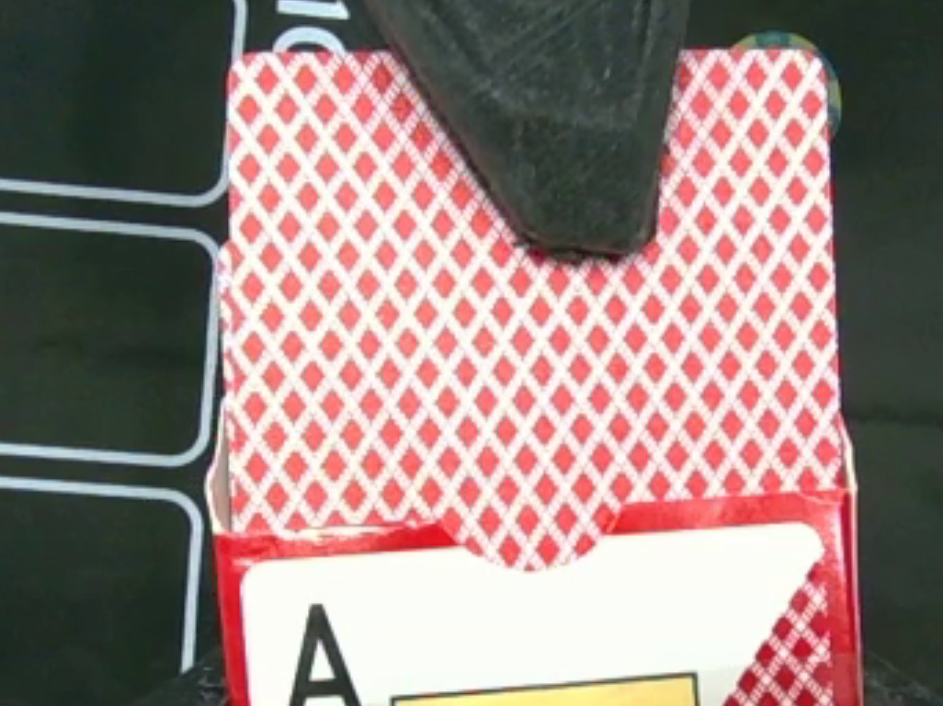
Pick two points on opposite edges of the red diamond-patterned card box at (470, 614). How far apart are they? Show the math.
Actual size: about 6.3 cm
Opposite edges: (226, 626), (854, 597)
Size in the image = sqrt((854 - 226)^2 + (626 - 597)^2) = 629 px
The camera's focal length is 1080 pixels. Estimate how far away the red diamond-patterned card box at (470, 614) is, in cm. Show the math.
Distance = focal length * actual size / size in the image = 1080 * 6.3 / 629 = 10.8 cm
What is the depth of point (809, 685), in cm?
11.0
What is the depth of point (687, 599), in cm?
10.9
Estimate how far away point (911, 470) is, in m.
0.343
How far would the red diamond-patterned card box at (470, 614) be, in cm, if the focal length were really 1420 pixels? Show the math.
Distance = focal length * actual size / size in the image = 1420 * 6.3 / 629 = 14.2 cm
